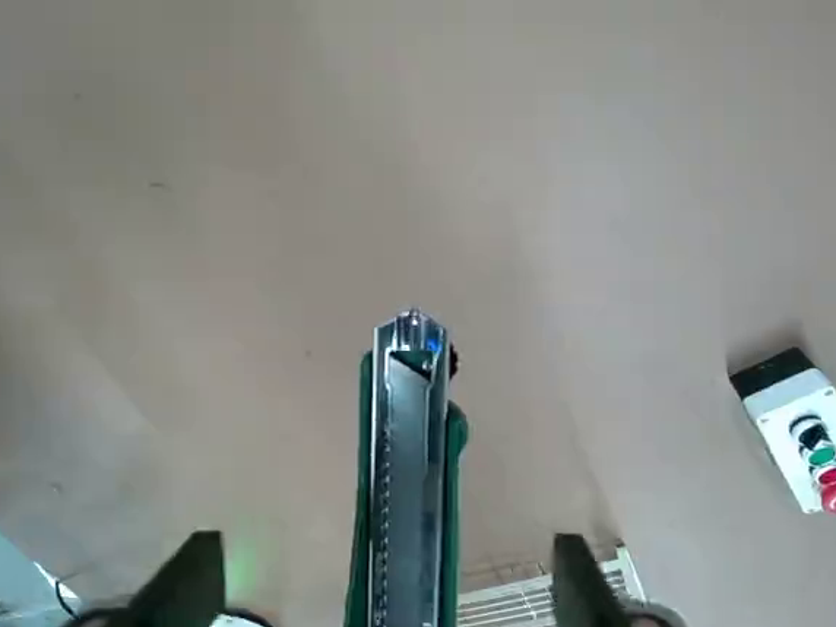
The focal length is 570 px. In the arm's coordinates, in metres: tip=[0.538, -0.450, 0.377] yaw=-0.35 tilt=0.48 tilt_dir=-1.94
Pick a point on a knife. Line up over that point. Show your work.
Knife: pixel (408, 499)
Spot straight below the gripper: (395, 499)
Gap right in the image ~ 0.004 m
Gap up in the image ~ -0.001 m
Image right, in the arm's axes = (cos(yaw), sin(yaw)) = (cos(-0.35), sin(-0.35)) = (0.939, -0.343)
Image up, in the arm's axes = (-sin(yaw), cos(yaw)) = (0.343, 0.939)
Move = gap right * image right + gap up * image up = 0.004 * (0.939, -0.343) + (-0.001) * (0.343, 0.939) = (0.003, -0.002) m
Goal = tip + move = (0.538, -0.450) + (0.003, -0.002) = (0.541, -0.452) m
Length of the move = sqrt(0.003**2 + (-0.002)**2) = 0.004 m
Lined up before the move (within 0.02 m)? 0.004 < 0.02, so yes
